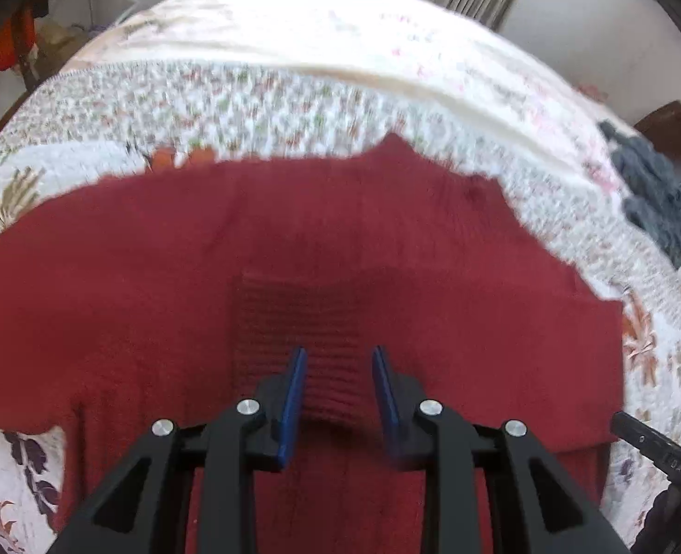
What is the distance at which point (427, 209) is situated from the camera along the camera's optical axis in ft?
0.711

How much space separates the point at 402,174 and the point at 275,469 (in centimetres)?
22.4

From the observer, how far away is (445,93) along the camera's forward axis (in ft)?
1.095

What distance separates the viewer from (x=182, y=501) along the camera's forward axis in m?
0.050

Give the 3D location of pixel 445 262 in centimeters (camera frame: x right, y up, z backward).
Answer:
(7.7, 1.1, -19.9)

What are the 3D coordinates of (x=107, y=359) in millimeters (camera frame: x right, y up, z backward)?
(-129, -45, -113)

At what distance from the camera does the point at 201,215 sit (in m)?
0.170

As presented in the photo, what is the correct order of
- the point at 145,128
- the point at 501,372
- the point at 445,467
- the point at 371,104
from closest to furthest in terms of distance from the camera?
the point at 445,467, the point at 501,372, the point at 145,128, the point at 371,104

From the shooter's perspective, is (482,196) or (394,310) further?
(482,196)

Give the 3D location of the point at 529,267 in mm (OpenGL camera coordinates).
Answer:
(176, 11, -223)

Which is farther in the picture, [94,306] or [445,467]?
[94,306]

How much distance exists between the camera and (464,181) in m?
0.244

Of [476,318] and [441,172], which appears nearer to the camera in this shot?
[476,318]

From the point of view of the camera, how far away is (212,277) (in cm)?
15.4

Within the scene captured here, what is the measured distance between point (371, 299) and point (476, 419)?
0.347ft

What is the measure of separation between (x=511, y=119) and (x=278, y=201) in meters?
0.440

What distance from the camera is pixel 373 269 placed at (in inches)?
7.16

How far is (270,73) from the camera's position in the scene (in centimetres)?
27.1

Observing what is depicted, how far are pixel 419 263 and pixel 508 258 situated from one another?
0.317 feet

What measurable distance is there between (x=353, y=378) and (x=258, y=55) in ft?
1.342

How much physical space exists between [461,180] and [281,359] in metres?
0.225

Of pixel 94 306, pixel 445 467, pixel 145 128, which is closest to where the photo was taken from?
pixel 445 467

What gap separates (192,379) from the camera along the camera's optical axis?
4.99 inches
